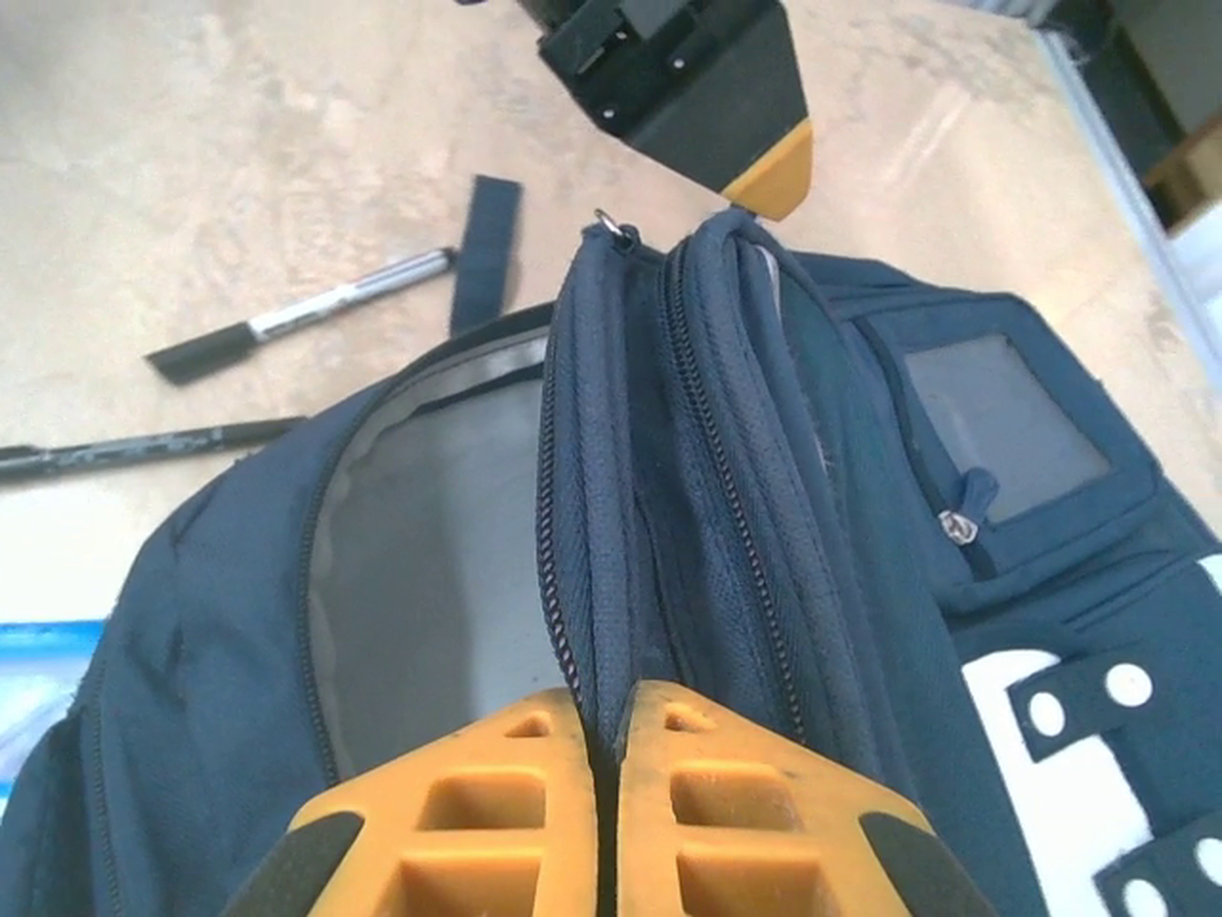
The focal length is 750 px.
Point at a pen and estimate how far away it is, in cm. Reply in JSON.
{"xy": [197, 358], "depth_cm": 31.1}
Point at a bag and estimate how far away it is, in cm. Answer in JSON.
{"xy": [787, 511], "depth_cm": 11.1}
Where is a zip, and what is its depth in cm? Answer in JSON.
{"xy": [673, 285], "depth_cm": 13.0}
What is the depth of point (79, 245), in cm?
32.9
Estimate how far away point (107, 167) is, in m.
0.352
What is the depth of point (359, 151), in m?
0.392
